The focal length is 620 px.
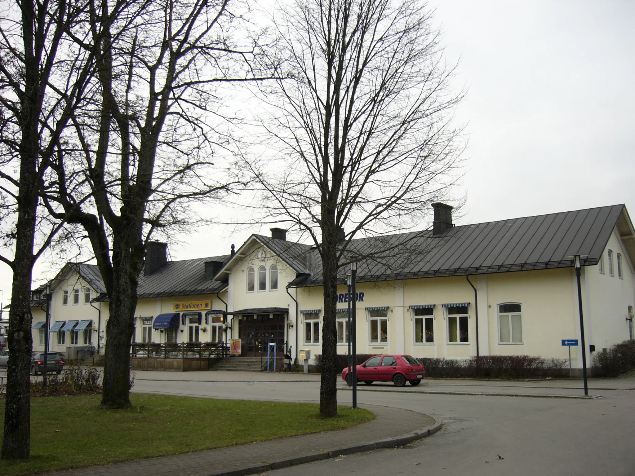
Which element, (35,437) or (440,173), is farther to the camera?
(440,173)

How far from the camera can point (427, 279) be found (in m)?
32.0

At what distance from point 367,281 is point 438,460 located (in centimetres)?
2221

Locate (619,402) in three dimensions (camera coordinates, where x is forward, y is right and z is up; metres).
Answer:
(16.39, 8.06, -4.39)

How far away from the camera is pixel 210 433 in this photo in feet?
35.4

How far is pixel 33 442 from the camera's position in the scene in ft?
31.2

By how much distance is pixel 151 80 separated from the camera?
44.9 ft

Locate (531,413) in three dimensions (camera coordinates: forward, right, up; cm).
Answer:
(1445, 503, -413)

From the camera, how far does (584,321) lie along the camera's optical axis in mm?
26703

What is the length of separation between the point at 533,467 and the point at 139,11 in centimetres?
892

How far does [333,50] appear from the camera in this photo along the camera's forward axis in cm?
1336

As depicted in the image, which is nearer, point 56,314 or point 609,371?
point 609,371

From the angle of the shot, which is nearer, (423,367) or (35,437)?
(35,437)

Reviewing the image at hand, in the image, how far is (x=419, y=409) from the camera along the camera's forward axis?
1600 cm

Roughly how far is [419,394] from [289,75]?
41.0 ft

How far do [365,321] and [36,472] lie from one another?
2767 centimetres

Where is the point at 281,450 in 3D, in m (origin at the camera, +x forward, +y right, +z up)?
(9.38, -0.55, -3.24)

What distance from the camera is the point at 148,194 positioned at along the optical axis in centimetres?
1291

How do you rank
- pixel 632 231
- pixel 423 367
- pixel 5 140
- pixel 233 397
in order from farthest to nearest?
pixel 632 231 → pixel 423 367 → pixel 233 397 → pixel 5 140

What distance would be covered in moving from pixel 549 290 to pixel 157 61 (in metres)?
21.2

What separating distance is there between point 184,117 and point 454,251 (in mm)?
22518

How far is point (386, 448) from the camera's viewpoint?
10.2 metres

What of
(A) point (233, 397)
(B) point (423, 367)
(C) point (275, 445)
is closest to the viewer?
(C) point (275, 445)
